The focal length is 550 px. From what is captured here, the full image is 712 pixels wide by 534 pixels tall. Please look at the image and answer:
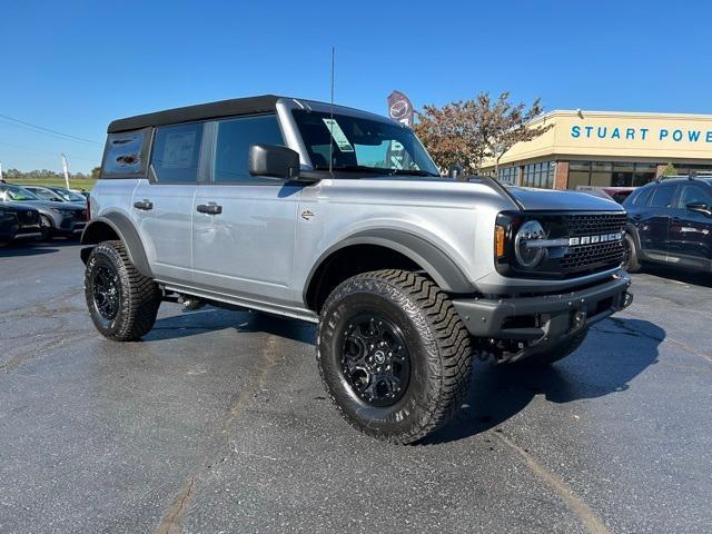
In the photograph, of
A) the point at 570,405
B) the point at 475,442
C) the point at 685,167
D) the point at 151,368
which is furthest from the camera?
the point at 685,167

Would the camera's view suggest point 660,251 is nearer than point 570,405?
No

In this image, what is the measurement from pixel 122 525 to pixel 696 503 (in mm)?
2555

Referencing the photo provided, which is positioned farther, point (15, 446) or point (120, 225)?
point (120, 225)

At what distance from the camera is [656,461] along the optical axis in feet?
9.64

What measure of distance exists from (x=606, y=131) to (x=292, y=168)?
94.4ft

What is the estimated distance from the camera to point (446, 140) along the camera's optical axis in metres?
21.4

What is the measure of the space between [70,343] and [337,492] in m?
3.56

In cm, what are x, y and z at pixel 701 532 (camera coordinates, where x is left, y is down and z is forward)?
(-145, 111, 232)

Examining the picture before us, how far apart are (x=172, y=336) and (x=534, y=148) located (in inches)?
1119

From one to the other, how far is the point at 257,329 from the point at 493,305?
3.36 m

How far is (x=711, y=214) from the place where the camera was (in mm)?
8039

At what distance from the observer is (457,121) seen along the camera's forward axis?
21688 mm

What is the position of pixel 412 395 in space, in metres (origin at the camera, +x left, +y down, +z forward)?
(-0.30, 0.68, 2.92)

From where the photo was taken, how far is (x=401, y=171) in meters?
4.08

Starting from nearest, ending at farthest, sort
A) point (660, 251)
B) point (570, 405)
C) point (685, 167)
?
1. point (570, 405)
2. point (660, 251)
3. point (685, 167)

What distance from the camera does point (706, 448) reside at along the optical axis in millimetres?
3072

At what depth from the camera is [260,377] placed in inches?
165

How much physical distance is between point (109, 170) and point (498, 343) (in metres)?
4.08

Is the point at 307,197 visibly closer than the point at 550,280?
No

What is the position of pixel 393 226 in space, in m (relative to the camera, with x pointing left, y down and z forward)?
(-0.21, -0.22, 3.04)

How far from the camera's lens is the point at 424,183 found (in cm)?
305

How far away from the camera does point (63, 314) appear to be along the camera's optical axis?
6293 millimetres
